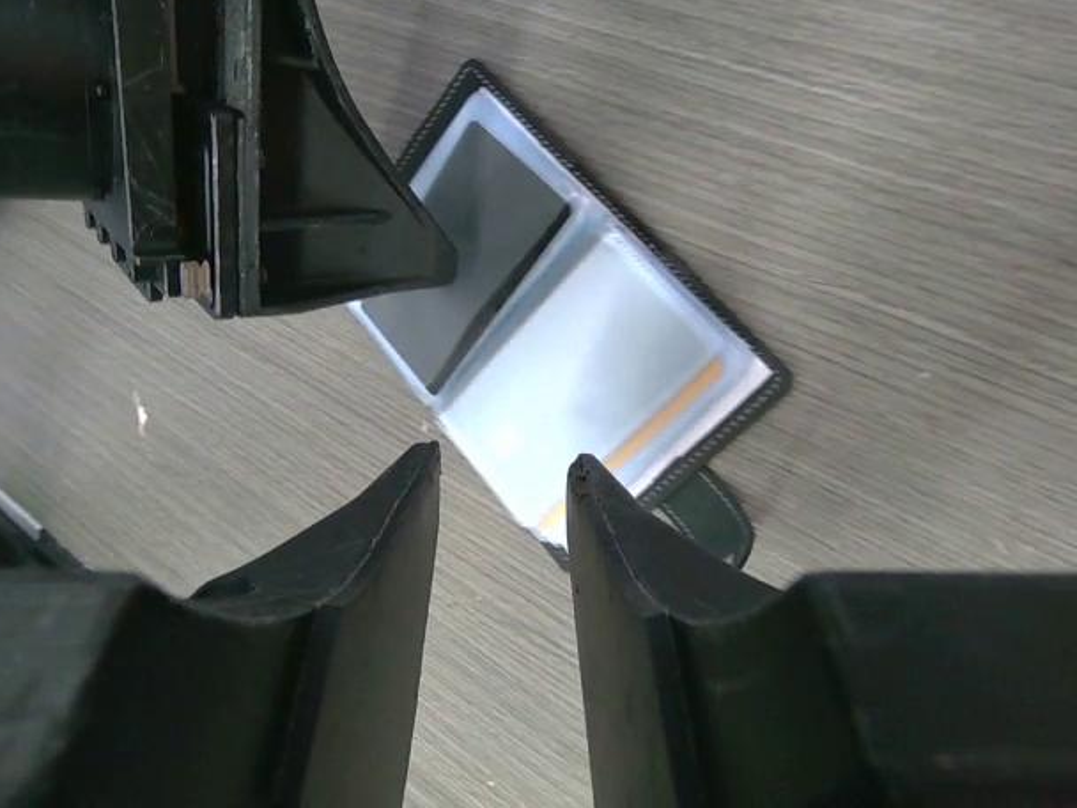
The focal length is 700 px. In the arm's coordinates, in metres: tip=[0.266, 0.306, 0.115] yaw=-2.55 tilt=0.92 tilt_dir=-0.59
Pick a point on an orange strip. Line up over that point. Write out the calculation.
Orange strip: at (666, 415)
Where the gripper would land: (619, 428)
Gap right in the picture ≈ 0.015 m
Gap up in the picture ≈ 0.004 m
Picture right, in the arm's axes = (cos(yaw), sin(yaw)) = (cos(-2.55), sin(-2.55)) = (-0.830, -0.558)
Picture up, in the arm's axes = (-sin(yaw), cos(yaw)) = (0.558, -0.830)
Move = gap right × picture right + gap up × picture up = 0.015 × (-0.830, -0.558) + 0.004 × (0.558, -0.830) = (-0.010, -0.012) m
Goal = tip + move = (0.266, 0.306) + (-0.010, -0.012) = (0.256, 0.294) m
Distance to move = √((-0.010)² + (-0.012)²) = 0.016 m
Already lined up (within 0.02 m)? 0.016 < 0.02, so yes
